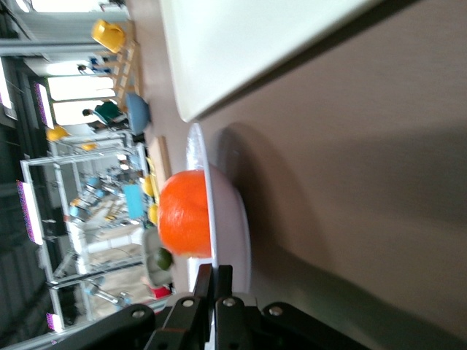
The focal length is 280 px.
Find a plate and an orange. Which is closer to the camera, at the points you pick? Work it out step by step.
Plate: pixel (233, 218), depth ≈ 17.7 cm
Orange: pixel (187, 211), depth ≈ 19.9 cm
Comparison: 17.7 < 19.9
Closer: plate
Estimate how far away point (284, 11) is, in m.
0.140
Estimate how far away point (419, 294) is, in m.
0.101
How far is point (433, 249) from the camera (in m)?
0.093
